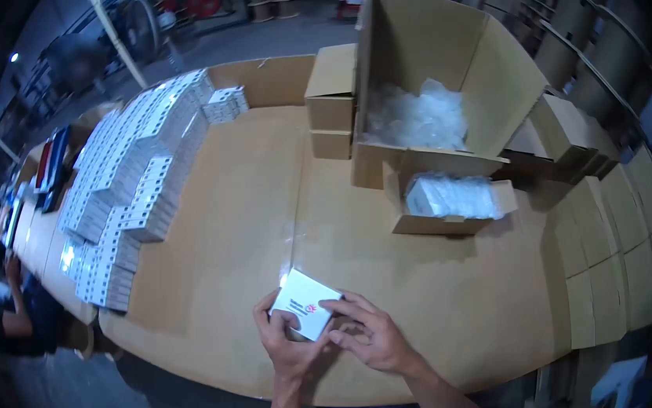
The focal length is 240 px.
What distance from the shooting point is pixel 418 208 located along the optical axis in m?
0.48

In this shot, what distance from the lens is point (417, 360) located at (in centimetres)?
27.2

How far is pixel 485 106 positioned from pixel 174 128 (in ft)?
2.48

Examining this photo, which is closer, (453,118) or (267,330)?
(267,330)

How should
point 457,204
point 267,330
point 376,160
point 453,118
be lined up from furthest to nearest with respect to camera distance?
point 453,118, point 376,160, point 457,204, point 267,330

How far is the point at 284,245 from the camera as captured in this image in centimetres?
51.6

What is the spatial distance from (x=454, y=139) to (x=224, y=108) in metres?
0.65

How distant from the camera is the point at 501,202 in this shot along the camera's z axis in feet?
1.35

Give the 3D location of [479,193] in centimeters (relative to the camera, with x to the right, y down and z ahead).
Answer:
(31.5, -2.4, 42.6)

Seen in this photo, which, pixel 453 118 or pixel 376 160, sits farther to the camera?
pixel 453 118

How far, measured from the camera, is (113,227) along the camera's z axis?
17.46 inches

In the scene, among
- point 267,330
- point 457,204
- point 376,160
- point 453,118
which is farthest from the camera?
point 453,118

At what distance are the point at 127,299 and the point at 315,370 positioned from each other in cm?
51.1

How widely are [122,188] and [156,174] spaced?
0.10 meters

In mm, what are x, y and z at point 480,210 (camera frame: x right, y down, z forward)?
(308, 11, 412)

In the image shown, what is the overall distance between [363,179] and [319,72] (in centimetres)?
24.8

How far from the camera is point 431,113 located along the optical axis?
1.971 feet

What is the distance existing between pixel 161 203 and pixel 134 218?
8.5 centimetres

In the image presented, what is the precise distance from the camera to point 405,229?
49.2cm

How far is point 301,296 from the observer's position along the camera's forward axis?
34.3cm

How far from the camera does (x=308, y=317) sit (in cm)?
33.2

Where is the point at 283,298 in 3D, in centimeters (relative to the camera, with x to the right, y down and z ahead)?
(-6.6, 14.5, 34.9)
